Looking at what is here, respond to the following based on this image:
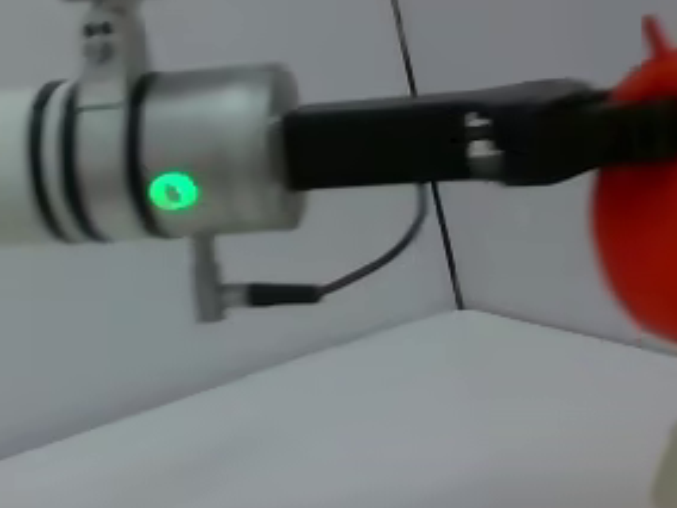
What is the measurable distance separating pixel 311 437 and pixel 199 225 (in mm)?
326

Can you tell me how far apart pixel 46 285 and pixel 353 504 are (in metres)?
0.292

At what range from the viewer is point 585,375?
2.654ft

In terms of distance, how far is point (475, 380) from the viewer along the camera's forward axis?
2.748 feet

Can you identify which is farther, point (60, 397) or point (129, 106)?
point (60, 397)

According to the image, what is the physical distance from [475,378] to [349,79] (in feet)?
0.761

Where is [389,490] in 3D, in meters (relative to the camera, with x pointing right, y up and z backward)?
(0.024, -0.112, -0.699)

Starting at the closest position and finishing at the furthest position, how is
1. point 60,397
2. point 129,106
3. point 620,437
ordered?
point 129,106, point 620,437, point 60,397

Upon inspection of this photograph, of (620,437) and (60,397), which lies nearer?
(620,437)

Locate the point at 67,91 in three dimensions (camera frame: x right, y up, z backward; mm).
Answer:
(-93, 56, -488)

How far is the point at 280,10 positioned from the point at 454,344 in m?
0.242

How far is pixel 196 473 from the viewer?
775 millimetres

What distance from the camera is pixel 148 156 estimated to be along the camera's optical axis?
47.5 cm

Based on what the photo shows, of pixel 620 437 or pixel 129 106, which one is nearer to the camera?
pixel 129 106

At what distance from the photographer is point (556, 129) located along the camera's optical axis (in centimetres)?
44.8

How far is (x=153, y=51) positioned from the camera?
0.904m

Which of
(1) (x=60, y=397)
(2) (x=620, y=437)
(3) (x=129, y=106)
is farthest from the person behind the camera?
(1) (x=60, y=397)

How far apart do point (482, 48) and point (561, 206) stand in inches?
4.28

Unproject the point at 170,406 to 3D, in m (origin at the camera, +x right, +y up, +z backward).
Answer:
(-0.105, -0.096, -0.906)

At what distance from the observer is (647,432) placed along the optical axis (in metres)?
0.707

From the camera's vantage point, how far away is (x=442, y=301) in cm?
100.2

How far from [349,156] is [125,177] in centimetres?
7.6

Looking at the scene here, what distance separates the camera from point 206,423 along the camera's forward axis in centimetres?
85.7
